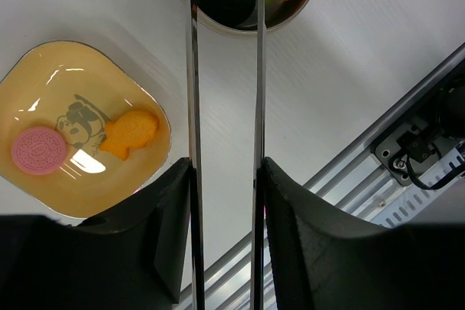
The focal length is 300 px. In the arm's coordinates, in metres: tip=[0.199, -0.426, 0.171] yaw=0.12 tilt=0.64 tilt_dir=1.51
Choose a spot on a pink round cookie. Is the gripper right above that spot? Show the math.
Pink round cookie: at (39, 148)
Going straight down, the gripper lands at: (207, 108)
Error right in the image ≈ -0.158 m
Error up in the image ≈ -0.029 m
Image right, in the arm's axes = (cos(yaw), sin(yaw)) = (cos(0.12), sin(0.12)) = (0.993, 0.120)
Image up, in the arm's axes = (-sin(yaw), cos(yaw)) = (-0.120, 0.993)
Move = error right × image right + error up × image up = -0.158 × (0.993, 0.120) + (-0.029) × (-0.120, 0.993) = (-0.153, -0.048) m
Target = tip + move = (0.199, -0.426) + (-0.153, -0.048) = (0.046, -0.474) m
Distance to move = √((-0.153)² + (-0.048)²) = 0.160 m
Lined up (within 0.02 m)? 0.160 ≥ 0.02, so no
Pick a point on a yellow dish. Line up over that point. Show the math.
Yellow dish: at (64, 87)
Going straight down, the gripper lands at: (207, 108)
Error right in the image ≈ -0.131 m
Error up in the image ≈ 0.025 m
Image right, in the arm's axes = (cos(yaw), sin(yaw)) = (cos(0.12), sin(0.12)) = (0.993, 0.120)
Image up, in the arm's axes = (-sin(yaw), cos(yaw)) = (-0.120, 0.993)
Move = error right × image right + error up × image up = -0.131 × (0.993, 0.120) + 0.025 × (-0.120, 0.993) = (-0.133, 0.009) m
Target = tip + move = (0.199, -0.426) + (-0.133, 0.009) = (0.066, -0.417) m
Distance to move = √((-0.133)² + 0.009²) = 0.133 m
Lined up already (within 0.02 m)? 0.133 ≥ 0.02, so no
